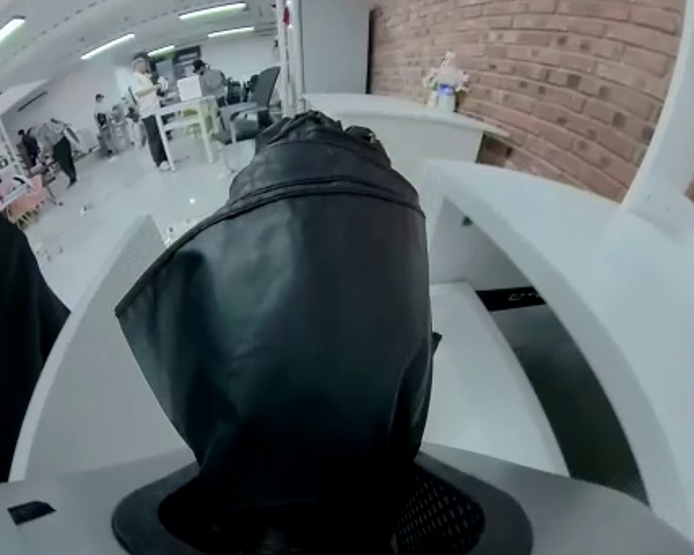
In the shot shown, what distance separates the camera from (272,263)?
0.205 feet

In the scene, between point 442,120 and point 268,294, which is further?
point 442,120

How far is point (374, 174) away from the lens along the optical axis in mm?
79

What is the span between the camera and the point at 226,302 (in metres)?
0.061

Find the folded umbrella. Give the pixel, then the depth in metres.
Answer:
[301, 325], 0.062 metres

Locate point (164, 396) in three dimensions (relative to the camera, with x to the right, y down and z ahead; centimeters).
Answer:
(-6.1, 3.9, 6.3)

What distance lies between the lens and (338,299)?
0.213 feet

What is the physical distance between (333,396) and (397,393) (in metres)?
0.021

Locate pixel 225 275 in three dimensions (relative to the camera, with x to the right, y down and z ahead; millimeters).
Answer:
(-33, -1, 62)

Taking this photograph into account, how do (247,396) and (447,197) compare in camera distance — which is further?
(447,197)

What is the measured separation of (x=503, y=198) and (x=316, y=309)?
0.164 m

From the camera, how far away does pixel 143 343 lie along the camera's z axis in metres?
0.060

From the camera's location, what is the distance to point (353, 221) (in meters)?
0.069

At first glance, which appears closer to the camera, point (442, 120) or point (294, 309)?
point (294, 309)

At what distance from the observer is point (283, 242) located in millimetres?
63

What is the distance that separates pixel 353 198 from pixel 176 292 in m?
0.058

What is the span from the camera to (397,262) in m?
0.076

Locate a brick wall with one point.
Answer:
[561, 47]
